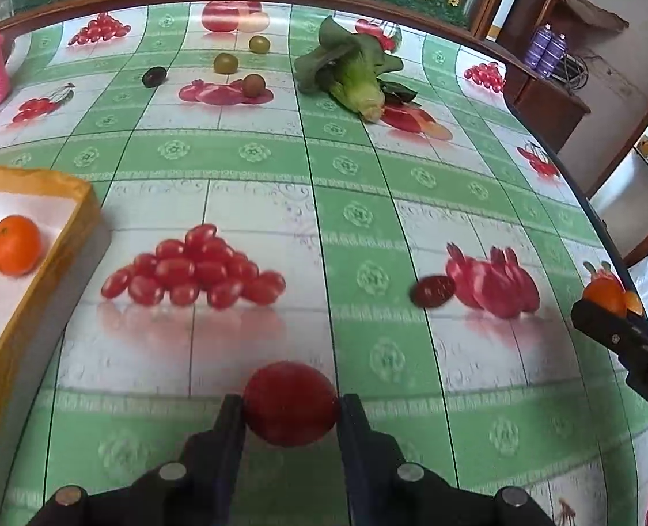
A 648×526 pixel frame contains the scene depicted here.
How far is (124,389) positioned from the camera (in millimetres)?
131

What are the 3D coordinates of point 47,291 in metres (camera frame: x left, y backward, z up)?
(0.118, -0.118, -0.008)

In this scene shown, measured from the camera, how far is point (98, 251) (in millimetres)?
159

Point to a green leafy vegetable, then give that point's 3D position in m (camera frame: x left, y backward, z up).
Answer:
(352, 71), at (-0.030, -0.296, 0.180)

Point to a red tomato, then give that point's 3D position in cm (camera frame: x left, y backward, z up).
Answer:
(291, 402), at (0.9, -9.7, -4.0)

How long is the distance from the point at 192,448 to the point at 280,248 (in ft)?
0.440

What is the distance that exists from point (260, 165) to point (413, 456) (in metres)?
0.202

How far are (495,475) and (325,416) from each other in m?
0.120

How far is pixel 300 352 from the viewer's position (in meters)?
0.162

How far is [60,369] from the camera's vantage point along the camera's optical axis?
126mm

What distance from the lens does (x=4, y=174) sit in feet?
0.446

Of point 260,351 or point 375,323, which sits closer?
point 260,351

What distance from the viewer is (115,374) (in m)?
0.133

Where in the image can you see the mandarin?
(605, 293)

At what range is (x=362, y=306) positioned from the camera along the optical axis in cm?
18.7

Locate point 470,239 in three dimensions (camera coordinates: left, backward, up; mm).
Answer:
(-109, -247, 20)

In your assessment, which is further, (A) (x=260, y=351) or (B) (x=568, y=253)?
(B) (x=568, y=253)

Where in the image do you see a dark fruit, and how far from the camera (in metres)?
(154, 76), 0.280 metres

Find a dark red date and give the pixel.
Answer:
(432, 290)

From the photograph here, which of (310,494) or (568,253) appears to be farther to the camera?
(568,253)

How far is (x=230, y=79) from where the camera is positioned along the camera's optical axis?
12.47 inches

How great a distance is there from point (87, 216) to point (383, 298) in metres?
0.159
